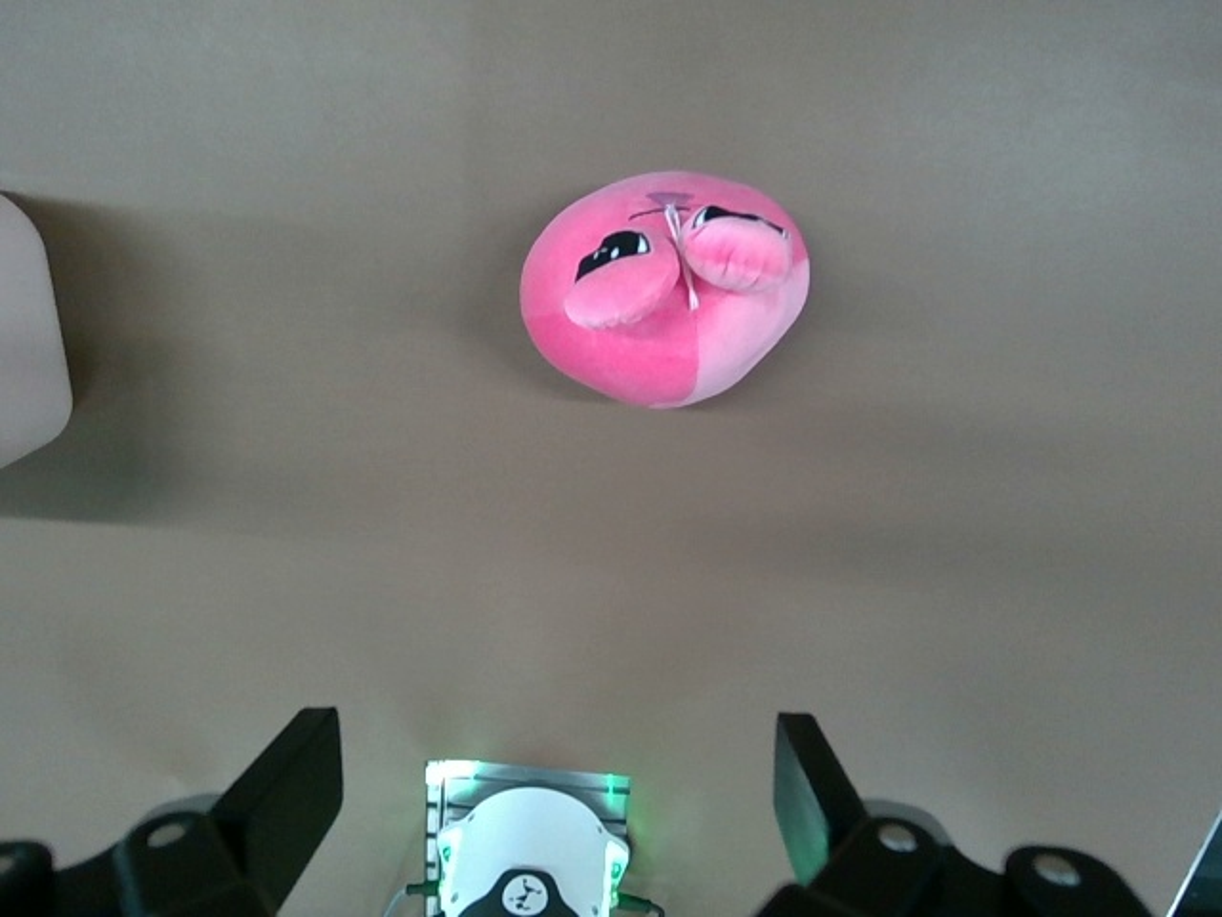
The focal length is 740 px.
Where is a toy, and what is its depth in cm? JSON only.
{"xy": [663, 281], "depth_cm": 36.1}
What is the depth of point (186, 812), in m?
0.115
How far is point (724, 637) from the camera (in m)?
0.658
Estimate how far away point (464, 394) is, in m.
0.586
